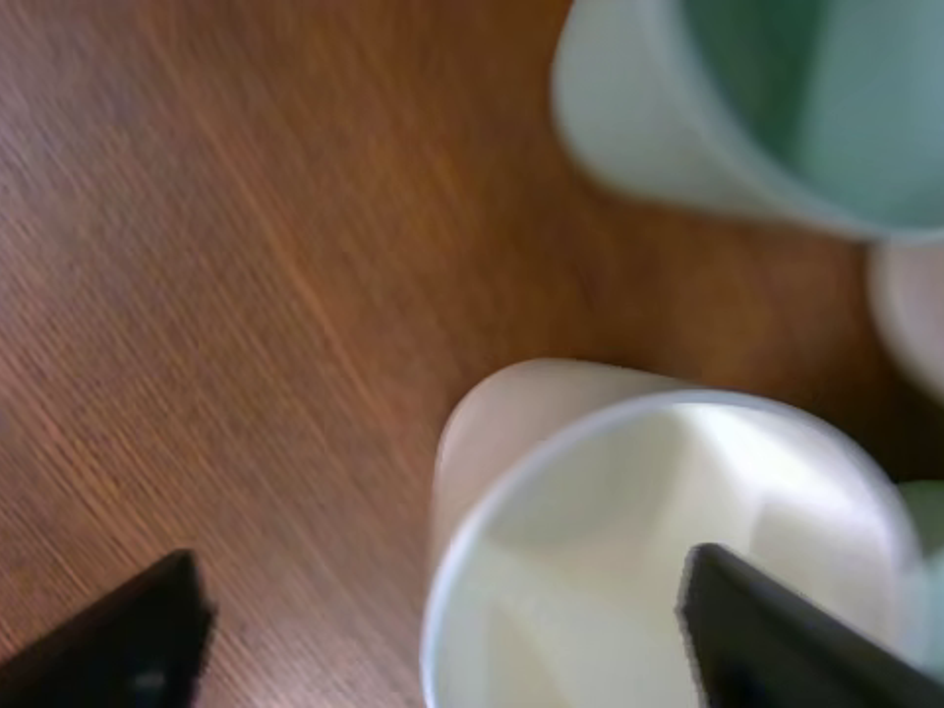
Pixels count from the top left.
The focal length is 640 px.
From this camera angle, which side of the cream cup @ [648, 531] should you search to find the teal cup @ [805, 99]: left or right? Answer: right
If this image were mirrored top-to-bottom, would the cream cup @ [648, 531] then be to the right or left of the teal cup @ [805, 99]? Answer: left
